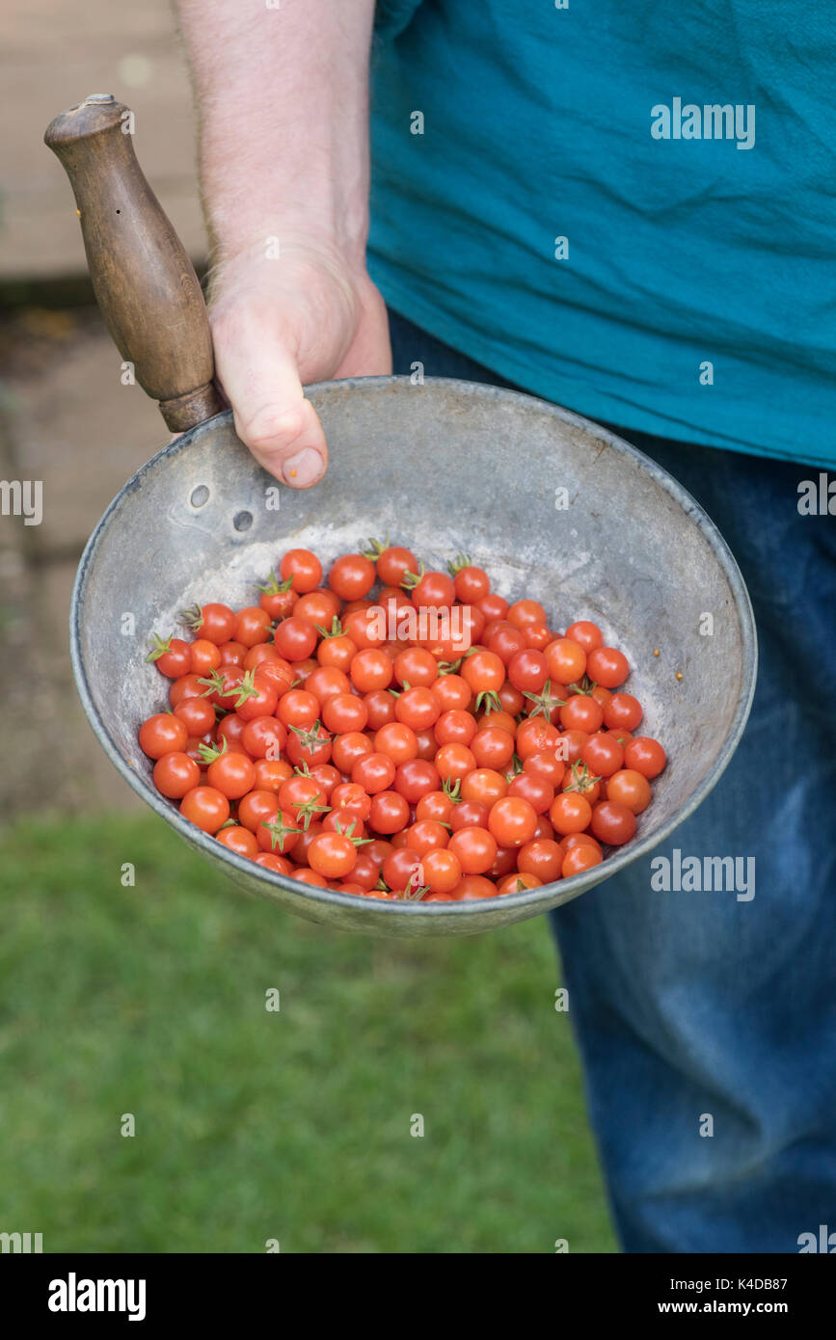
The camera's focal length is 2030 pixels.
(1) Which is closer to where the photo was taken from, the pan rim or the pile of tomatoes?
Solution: the pan rim
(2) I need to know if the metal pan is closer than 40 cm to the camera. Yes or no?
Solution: no
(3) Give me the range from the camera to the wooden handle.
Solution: 71.8 cm
